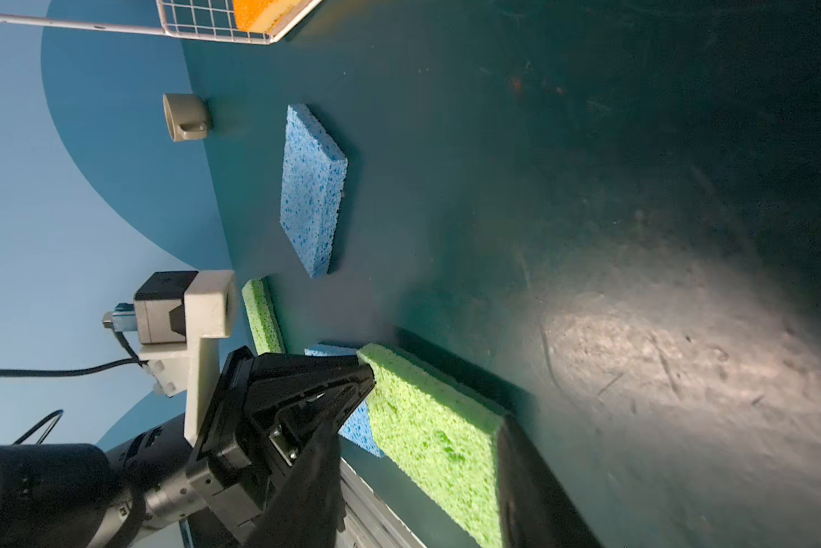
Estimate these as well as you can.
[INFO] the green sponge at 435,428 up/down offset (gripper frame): Down: 99 millimeters.
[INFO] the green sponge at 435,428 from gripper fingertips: 125 millimeters.
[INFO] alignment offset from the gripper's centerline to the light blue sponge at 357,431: Left: 42 millimeters, then down: 200 millimeters.
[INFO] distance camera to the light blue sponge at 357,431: 315 millimeters.
